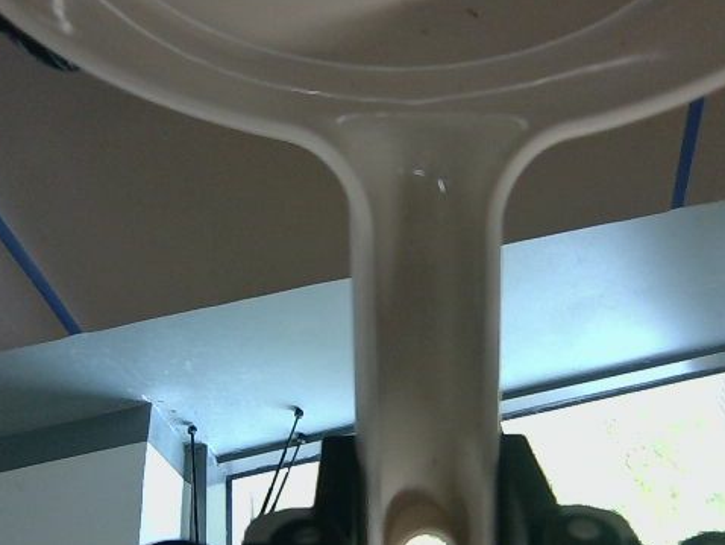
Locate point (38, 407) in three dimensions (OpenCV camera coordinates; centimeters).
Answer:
(-82.3, 34.4, 181.0)

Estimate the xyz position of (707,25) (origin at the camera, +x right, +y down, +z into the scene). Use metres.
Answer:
(0.082, -0.059, 0.169)

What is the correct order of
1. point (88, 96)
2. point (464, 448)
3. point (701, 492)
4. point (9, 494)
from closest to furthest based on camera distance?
point (464, 448), point (88, 96), point (9, 494), point (701, 492)

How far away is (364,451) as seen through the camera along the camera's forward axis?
5.60 inches

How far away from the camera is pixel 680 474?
211.4cm

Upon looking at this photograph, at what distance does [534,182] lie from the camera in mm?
513

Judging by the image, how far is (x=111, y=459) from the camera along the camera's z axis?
175.6cm

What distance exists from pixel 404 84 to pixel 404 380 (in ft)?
0.276

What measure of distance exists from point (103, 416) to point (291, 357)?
51.4cm

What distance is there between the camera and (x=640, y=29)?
18.6cm

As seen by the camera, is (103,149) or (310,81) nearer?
(310,81)

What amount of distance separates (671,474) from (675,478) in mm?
18

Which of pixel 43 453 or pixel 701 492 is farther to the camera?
pixel 701 492

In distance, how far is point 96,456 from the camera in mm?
1759

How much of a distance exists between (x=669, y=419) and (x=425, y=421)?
233.5 cm

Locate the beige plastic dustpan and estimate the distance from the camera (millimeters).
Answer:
(396, 25), 200 millimeters

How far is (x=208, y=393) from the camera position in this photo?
1.881 m

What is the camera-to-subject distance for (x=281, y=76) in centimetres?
18.1
